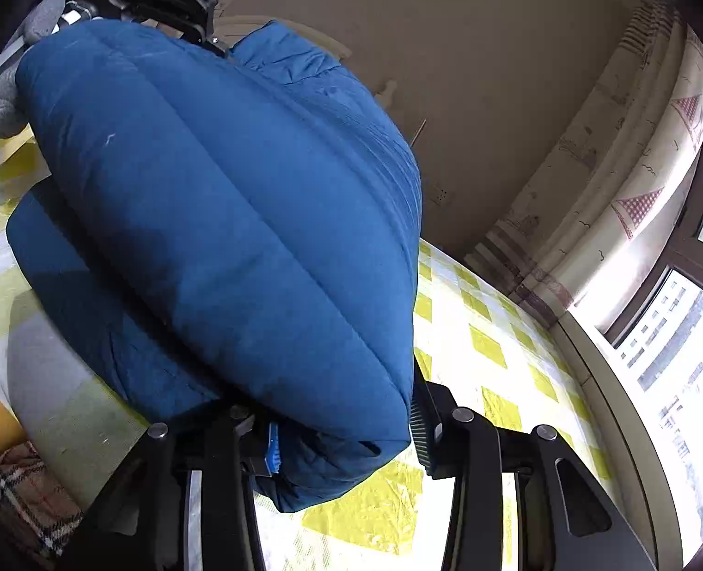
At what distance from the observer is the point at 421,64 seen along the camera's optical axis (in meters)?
0.907

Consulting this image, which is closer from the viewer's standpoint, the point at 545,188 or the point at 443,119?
the point at 545,188

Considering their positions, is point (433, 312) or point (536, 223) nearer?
point (433, 312)

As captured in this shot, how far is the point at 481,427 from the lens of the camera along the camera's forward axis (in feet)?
0.229

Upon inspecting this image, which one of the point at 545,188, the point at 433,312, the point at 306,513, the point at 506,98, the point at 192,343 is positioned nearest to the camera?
the point at 192,343

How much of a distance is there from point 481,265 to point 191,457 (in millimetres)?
917

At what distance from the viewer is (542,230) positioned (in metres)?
0.703

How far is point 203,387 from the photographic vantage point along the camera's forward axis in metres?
0.080

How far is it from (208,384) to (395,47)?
134.9 cm

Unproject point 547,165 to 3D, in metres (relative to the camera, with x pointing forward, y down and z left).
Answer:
(0.727, -0.403, -0.650)

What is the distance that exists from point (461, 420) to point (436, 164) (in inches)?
46.21

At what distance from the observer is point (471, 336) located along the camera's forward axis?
0.340 meters

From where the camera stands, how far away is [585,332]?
1.746ft

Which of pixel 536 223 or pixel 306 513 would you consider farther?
pixel 536 223

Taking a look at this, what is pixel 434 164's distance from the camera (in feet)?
3.509

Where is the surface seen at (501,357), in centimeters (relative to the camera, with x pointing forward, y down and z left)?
(33.9, 9.6, -20.1)

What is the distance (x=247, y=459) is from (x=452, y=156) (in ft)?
3.982

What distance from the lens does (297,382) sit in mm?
70

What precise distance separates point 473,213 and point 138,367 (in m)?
1.226

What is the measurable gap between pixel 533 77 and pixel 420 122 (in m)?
0.572

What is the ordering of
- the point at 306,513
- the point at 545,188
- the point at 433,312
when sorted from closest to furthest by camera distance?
the point at 306,513 → the point at 433,312 → the point at 545,188

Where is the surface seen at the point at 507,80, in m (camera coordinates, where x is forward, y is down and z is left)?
(0.823, -0.857, -0.643)

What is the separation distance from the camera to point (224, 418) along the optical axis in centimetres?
7.3
